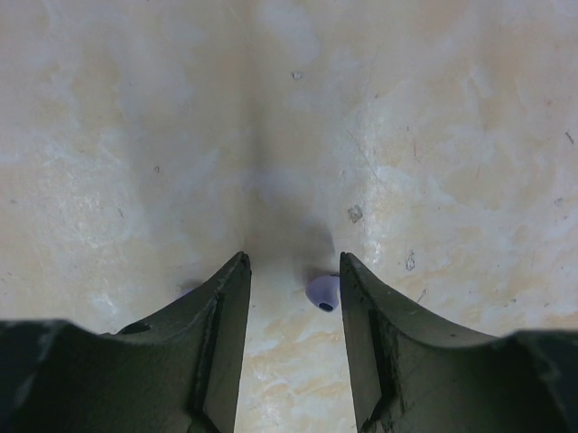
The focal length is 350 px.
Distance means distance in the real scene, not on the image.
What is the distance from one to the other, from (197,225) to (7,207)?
7.0cm

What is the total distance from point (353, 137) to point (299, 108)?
0.082 ft

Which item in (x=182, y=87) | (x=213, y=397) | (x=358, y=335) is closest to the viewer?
(x=213, y=397)

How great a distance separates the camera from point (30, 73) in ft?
0.389

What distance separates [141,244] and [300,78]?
0.300 feet

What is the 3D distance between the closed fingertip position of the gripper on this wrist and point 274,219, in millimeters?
20

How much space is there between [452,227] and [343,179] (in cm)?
6.0

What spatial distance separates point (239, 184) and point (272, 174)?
0.045ft

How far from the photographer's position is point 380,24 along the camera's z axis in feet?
0.429

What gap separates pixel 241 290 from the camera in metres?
0.127

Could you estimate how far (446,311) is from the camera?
7.09 inches

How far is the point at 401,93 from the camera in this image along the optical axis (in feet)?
0.461

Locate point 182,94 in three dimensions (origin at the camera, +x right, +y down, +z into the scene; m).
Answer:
(-0.040, -0.045, 0.128)

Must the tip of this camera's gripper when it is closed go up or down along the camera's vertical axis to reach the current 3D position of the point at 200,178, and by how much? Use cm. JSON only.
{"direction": "up", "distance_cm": 3.4}

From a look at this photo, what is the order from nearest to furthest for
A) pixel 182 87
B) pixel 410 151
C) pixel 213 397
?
pixel 213 397
pixel 182 87
pixel 410 151

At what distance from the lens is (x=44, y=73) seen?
4.70 inches

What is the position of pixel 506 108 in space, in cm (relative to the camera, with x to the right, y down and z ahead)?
(9.1, -4.6, 14.9)

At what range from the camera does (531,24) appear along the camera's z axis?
140 millimetres

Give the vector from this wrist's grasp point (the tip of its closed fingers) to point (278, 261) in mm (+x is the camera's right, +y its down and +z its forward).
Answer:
(-8, 0, 7)

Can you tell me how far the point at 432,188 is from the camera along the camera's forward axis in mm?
156

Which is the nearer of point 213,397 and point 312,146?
point 213,397

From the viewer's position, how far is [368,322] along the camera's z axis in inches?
3.56

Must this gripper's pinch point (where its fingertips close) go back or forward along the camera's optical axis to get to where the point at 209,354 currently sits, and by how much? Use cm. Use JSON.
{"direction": "back", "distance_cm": 6.6}

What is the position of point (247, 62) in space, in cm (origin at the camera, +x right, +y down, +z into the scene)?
(-1.7, -5.6, 12.8)

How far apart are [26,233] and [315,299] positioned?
0.120 metres

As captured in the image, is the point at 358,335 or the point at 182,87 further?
the point at 182,87
